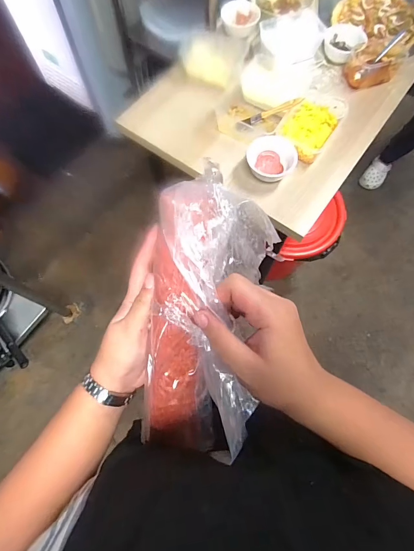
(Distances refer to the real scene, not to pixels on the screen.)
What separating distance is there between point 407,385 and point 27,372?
1.572 meters

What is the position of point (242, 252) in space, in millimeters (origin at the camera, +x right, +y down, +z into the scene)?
(33, -21, 285)

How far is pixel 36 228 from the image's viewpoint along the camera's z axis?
5.155 ft

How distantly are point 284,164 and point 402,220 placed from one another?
3.330ft

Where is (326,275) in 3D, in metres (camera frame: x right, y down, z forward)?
(0.549, -0.001, 1.417)

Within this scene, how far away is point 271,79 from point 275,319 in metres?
0.888

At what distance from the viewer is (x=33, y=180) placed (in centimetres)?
161.1

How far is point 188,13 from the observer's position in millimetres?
1142

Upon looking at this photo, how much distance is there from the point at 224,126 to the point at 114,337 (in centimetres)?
71.1

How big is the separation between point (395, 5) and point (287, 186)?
75.8 centimetres

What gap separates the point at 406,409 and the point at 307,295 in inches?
23.30

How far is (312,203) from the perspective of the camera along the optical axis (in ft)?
2.462

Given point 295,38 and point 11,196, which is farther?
point 11,196

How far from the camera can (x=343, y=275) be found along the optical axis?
4.643 ft

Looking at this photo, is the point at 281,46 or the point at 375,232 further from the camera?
the point at 375,232

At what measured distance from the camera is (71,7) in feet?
3.833

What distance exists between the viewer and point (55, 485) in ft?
0.877

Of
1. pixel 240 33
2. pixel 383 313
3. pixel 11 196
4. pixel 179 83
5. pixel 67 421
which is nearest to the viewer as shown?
pixel 67 421

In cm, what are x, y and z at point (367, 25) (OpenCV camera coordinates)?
(48.4, -75.7, 93.0)

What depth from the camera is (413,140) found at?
56.99 inches

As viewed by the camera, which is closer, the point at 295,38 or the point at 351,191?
the point at 295,38

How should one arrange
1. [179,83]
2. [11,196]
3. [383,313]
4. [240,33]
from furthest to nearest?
1. [11,196]
2. [383,313]
3. [240,33]
4. [179,83]

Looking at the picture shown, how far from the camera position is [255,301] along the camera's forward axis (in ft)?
0.766
